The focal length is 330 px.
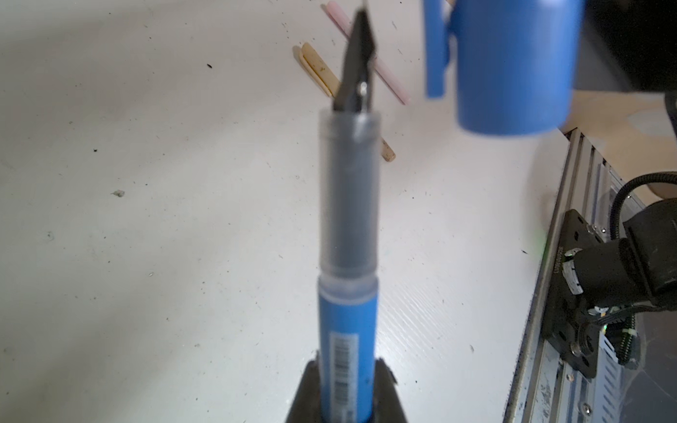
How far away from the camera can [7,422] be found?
0.156 m

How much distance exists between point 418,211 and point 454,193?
0.062 m

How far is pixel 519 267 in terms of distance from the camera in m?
0.355

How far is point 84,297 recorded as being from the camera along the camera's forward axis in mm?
182

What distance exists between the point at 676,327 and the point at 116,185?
684 millimetres

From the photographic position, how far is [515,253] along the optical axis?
0.361 m

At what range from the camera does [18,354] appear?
164 mm

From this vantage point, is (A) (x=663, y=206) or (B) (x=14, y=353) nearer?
(B) (x=14, y=353)

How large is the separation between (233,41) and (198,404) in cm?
26.3

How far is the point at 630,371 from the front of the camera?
36.9 centimetres

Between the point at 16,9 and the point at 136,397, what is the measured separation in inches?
9.69

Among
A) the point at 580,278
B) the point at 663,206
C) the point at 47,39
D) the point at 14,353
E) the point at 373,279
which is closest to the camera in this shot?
the point at 373,279

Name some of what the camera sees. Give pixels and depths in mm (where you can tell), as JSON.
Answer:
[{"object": "tan pen", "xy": [317, 69], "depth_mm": 314}, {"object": "white barcode label", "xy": [344, 361], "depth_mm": 65}, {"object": "pale pink pen", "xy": [390, 81]}]

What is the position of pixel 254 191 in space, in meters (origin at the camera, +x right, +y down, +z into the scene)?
(-0.063, -0.014, 0.247)

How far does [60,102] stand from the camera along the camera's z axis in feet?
0.687

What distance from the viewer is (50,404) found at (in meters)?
0.163

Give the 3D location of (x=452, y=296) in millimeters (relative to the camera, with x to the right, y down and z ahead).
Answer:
(104, 72, 297)

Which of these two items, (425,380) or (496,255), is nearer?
(425,380)
